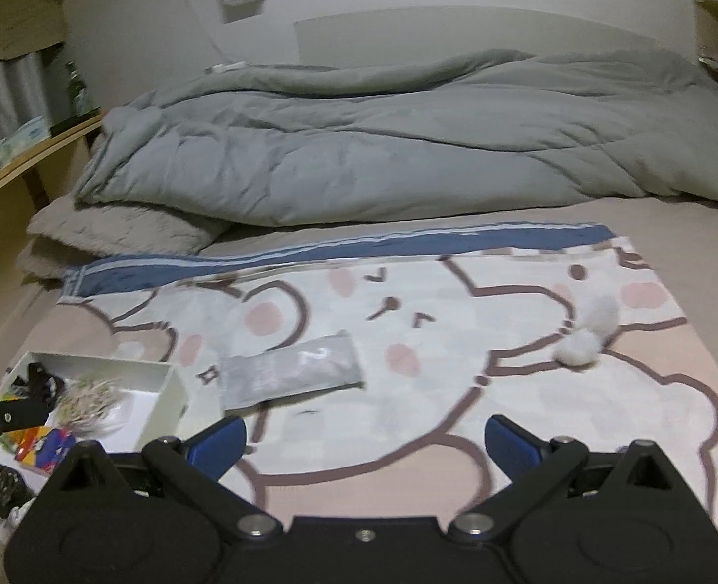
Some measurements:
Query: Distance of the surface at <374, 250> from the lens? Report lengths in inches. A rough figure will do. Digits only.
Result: 20
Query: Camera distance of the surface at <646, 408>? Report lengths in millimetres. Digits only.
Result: 250
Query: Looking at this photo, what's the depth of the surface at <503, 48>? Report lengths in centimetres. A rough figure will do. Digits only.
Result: 83
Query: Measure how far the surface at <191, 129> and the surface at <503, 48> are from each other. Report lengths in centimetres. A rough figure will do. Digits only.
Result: 84
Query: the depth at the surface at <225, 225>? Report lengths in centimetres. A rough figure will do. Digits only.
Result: 71
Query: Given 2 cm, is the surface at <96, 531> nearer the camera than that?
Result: no
